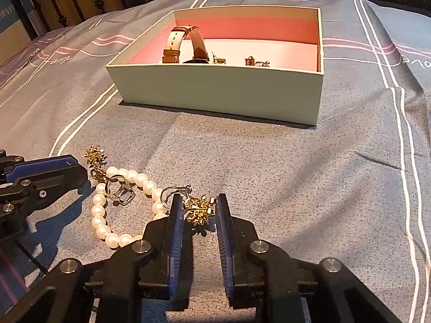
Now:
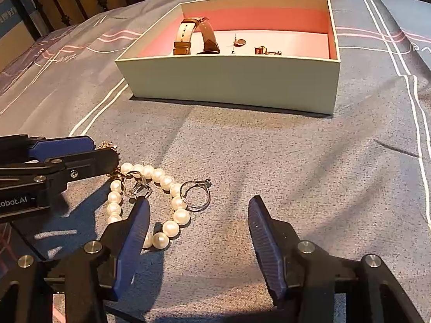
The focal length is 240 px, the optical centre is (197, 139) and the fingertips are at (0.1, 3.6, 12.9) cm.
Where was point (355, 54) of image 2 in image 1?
[344, 65]
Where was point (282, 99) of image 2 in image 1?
[267, 109]
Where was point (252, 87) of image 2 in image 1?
[237, 97]
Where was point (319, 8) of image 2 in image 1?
[310, 19]
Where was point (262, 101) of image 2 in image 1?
[248, 110]
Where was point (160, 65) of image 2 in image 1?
[149, 72]
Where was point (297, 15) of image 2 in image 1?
[287, 25]
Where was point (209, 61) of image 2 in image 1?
[196, 70]
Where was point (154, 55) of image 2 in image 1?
[144, 62]
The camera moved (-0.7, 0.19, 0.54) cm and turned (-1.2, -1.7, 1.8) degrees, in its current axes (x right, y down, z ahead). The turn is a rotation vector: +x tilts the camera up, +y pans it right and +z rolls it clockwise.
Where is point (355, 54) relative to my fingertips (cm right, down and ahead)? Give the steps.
Match in image 1: (344, 65)
Lens distortion: too large to triangulate
Depth by eye: about 20.3 cm
Right of the camera: about 16.8 cm
Down from the camera: about -9.0 cm
From the fingertips = (right, down, depth) - fingertips = (16.8, -9.0, 20.3) - (0.1, 3.6, 12.9) = (16.7, -12.6, 7.4) cm
Would the fingertips close on that exact spot? no
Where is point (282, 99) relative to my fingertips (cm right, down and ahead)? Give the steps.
Match in image 1: (267, 109)
Lens distortion: small
Without the rotation = (267, 109) rotated by (1.2, 1.7, -1.8) degrees = (274, 101)
Disparity in x = 274 - 282 = -8 px, too small to triangulate
Depth by eye: about 17.3 cm
Right of the camera: about 6.5 cm
Down from the camera: about -3.0 cm
From the fingertips = (right, down, depth) - fingertips = (6.5, -3.0, 17.3) - (0.1, 3.6, 12.9) = (6.4, -6.6, 4.4) cm
Would the fingertips close on that exact spot? no
